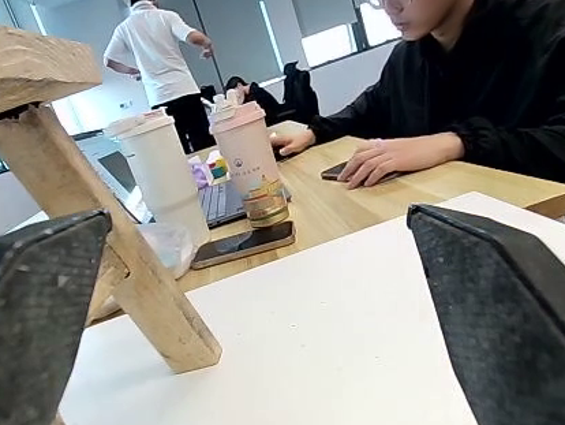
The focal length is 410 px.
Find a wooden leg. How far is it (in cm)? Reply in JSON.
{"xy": [42, 156], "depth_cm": 22.6}
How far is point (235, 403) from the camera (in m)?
0.265
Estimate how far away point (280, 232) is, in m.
0.564
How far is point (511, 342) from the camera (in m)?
0.064
